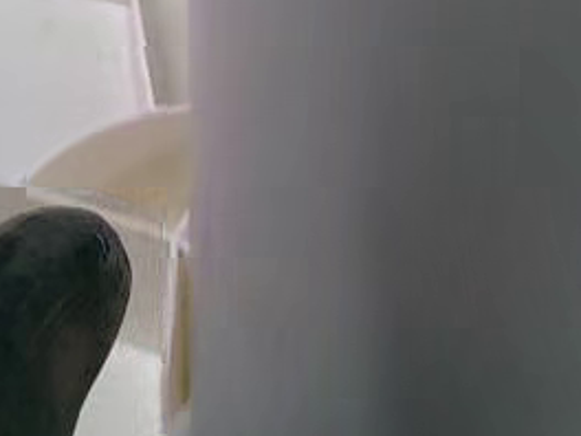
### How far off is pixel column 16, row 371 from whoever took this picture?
70 mm

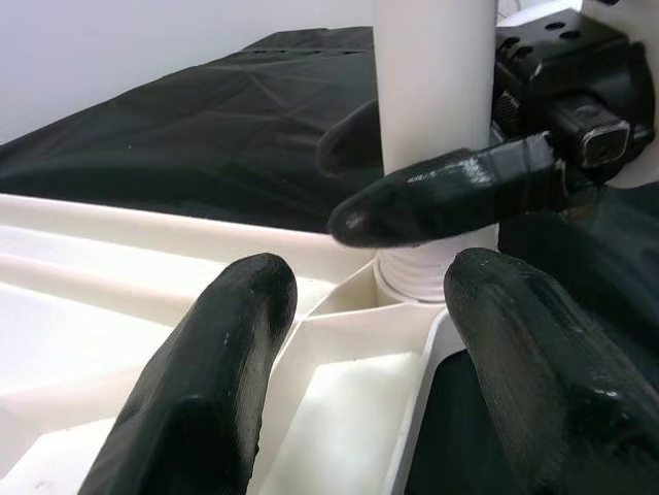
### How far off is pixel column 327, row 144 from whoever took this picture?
197 mm

